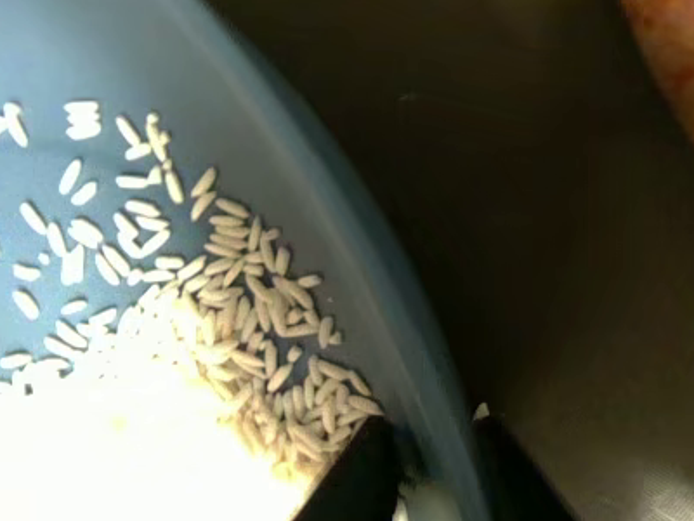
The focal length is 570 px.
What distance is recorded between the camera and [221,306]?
0.336 ft

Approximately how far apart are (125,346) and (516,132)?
3.19 inches

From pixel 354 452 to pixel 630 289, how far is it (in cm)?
4.7

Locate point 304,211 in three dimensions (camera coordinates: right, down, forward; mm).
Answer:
(-7, -8, 95)

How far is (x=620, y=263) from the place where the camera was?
0.263 feet

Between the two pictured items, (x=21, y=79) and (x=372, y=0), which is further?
(x=21, y=79)

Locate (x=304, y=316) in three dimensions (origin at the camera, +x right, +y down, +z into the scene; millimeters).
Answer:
(-7, 9, 97)

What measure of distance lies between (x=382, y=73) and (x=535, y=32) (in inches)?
0.95

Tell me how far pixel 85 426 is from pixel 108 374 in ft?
0.045

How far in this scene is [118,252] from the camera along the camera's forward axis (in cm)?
10.9

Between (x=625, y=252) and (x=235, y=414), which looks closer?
(x=625, y=252)

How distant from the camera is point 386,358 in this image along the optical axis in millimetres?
94

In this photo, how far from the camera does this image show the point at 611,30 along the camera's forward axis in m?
0.075

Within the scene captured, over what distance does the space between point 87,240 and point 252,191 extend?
35mm

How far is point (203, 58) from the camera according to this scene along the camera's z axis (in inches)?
3.81

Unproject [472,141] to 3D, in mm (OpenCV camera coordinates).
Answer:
(20, -18, 85)

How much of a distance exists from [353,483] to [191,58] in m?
0.072

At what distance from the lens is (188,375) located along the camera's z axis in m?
0.108

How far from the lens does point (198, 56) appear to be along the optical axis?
0.097m

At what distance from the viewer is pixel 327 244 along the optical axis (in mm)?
95

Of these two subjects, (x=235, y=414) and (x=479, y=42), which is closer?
(x=479, y=42)
